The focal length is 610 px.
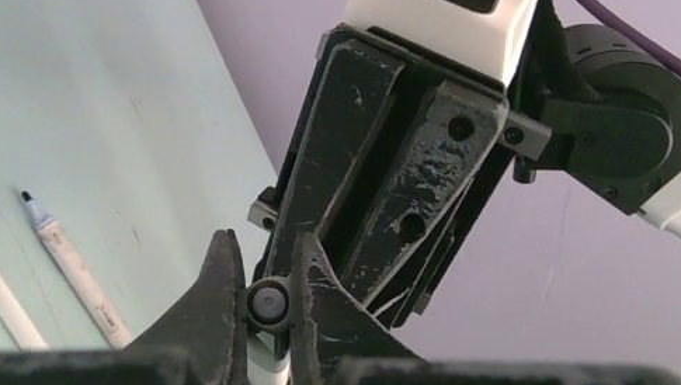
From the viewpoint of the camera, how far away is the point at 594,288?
732 mm

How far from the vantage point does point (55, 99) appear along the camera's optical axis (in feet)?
1.49

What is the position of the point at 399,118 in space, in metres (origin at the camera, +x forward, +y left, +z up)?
(0.192, -0.018, 0.023)

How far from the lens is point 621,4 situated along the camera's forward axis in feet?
2.28

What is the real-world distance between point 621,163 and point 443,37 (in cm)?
11.3

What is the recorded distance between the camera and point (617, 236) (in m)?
0.72

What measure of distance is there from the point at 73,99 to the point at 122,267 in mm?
149

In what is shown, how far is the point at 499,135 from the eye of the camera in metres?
0.19

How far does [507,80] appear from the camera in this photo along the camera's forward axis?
0.20m

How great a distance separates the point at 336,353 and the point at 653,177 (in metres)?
0.24

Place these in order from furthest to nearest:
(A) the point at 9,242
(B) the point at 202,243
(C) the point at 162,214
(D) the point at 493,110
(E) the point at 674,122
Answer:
(B) the point at 202,243 → (C) the point at 162,214 → (A) the point at 9,242 → (E) the point at 674,122 → (D) the point at 493,110

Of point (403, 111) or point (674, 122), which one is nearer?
point (403, 111)

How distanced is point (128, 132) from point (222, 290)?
1.506 feet

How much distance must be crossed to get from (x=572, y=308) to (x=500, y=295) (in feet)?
0.26

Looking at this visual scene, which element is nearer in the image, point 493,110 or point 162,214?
point 493,110

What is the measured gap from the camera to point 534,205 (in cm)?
74.4

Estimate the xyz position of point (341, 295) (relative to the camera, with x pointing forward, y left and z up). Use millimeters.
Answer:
(103, 0, -17)

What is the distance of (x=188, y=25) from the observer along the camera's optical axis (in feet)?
2.42

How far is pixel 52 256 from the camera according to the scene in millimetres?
385

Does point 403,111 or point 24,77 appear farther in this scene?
point 24,77

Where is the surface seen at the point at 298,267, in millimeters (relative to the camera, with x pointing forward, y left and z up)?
(117, 9, -14)

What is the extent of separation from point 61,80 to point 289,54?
385mm

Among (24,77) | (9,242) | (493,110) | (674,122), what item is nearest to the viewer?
(493,110)
